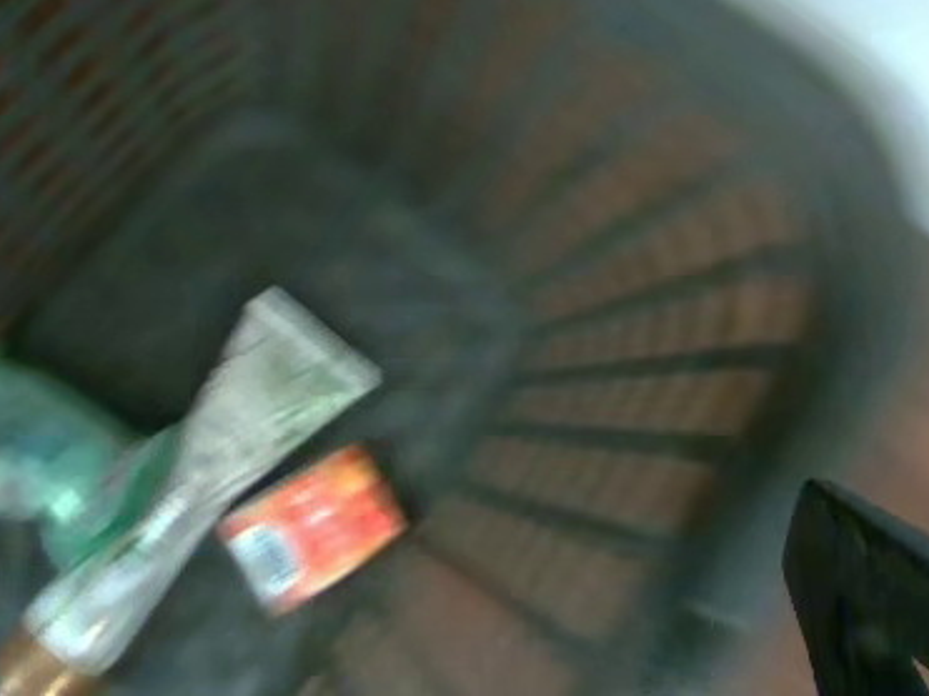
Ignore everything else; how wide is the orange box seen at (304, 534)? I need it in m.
It's about 0.055 meters across.

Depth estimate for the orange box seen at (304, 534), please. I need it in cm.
Its depth is about 40.5 centimeters.

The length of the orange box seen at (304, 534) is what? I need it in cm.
That's around 8.0 centimeters.

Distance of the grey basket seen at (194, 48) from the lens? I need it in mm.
It's about 387 millimeters away.

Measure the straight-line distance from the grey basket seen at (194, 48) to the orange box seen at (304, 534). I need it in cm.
I'd say 24.3 centimeters.

